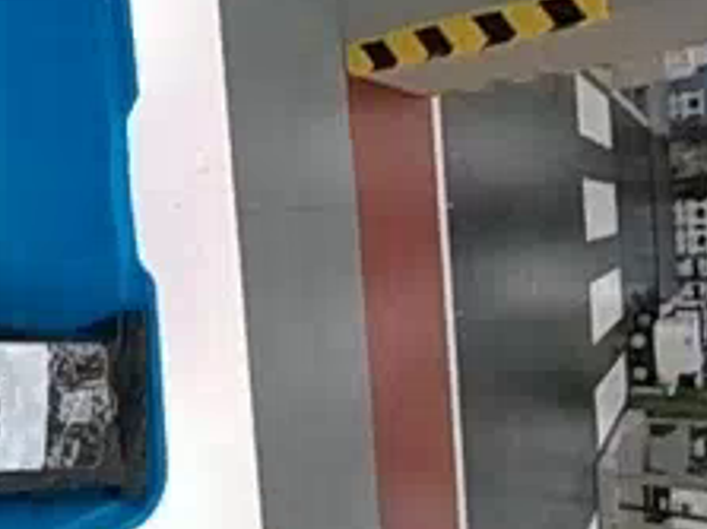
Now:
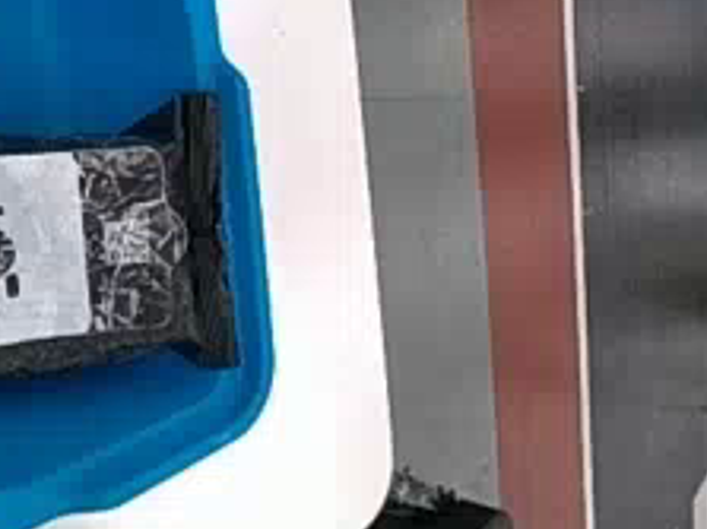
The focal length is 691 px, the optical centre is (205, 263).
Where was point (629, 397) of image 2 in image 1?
[500, 488]
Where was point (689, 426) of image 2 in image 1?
[554, 514]
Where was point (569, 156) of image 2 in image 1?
[440, 265]
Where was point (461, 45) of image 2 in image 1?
[344, 167]
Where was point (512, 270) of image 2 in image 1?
[391, 369]
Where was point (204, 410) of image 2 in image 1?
[117, 505]
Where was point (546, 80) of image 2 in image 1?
[420, 198]
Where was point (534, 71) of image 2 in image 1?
[409, 189]
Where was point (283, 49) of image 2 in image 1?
[181, 227]
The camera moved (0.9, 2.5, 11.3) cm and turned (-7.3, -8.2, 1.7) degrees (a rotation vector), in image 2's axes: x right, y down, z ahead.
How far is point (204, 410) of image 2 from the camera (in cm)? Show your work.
Same point in image 1: (117, 505)
Lens distortion: small
Without the rotation = (117, 505) rotated by (7.3, 8.2, -1.7) degrees = (223, 409)
Parallax in x = 223 - 204 = 19 px
Pixels from centre = 223 - 205 = 18 px
Depth = (focal length * move right - pixels from centre * move ahead) / parallax = (691 * 0.9 - 18 * 11.3) / 19 = (621.9 - 203.4) / 19 = 418.5 / 19 = 22.0 cm
